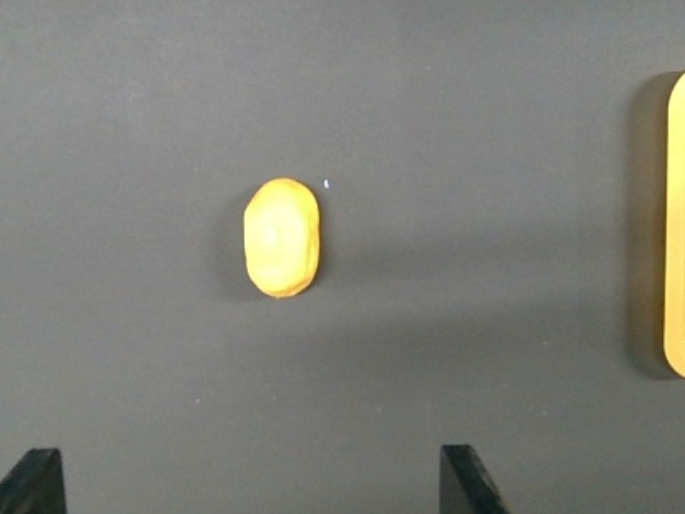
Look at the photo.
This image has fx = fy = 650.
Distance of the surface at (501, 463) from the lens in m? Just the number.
0.593
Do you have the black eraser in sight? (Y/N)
N
